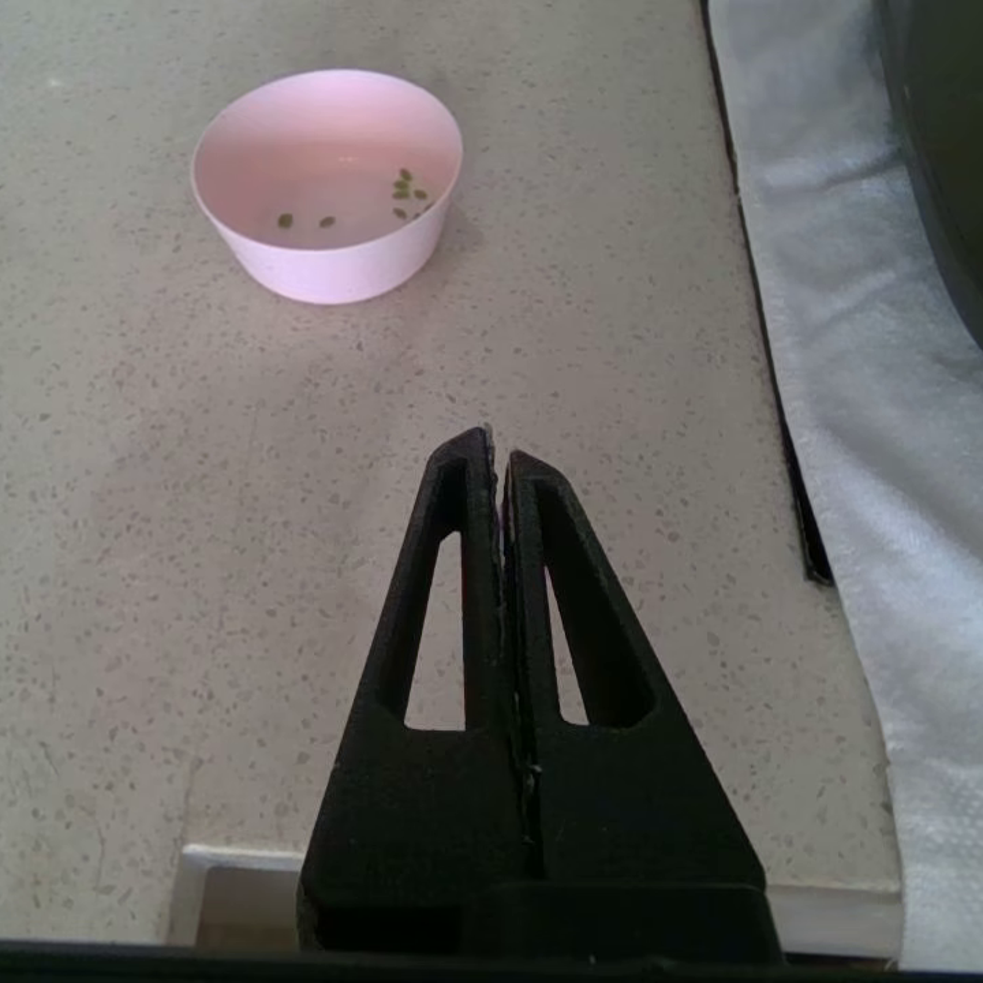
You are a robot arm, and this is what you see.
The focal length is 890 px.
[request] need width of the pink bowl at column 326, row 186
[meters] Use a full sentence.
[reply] The pink bowl at column 326, row 186 is roughly 0.122 m across.
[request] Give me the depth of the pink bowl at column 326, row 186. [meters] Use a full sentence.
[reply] The pink bowl at column 326, row 186 is at a depth of 0.450 m.
